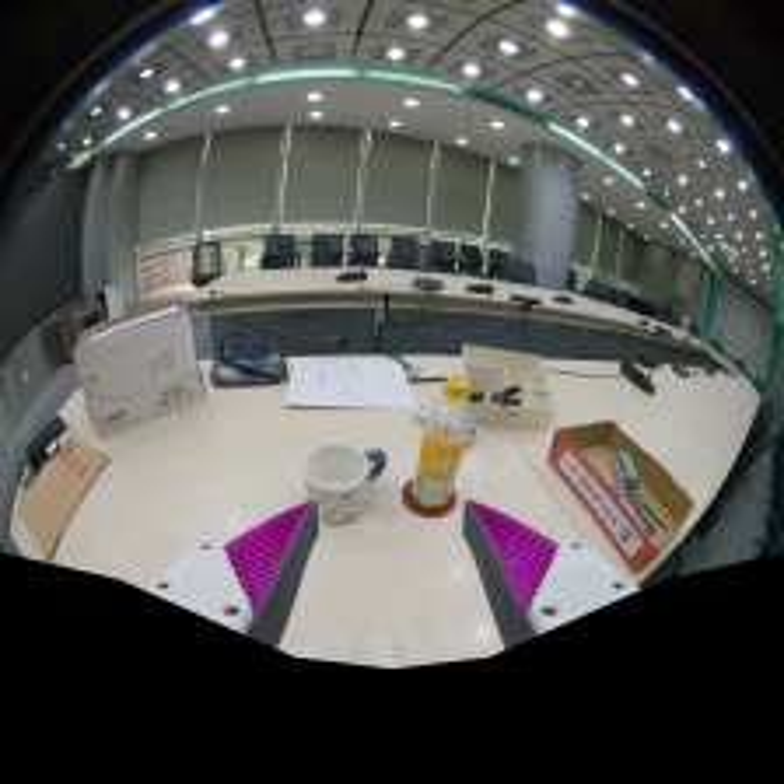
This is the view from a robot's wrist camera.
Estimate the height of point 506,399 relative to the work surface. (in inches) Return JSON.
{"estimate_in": 3.1}

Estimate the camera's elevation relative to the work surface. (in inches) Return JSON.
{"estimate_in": 15.0}

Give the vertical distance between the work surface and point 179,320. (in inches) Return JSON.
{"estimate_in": 8.4}

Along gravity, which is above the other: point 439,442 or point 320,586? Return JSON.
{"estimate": "point 439,442"}

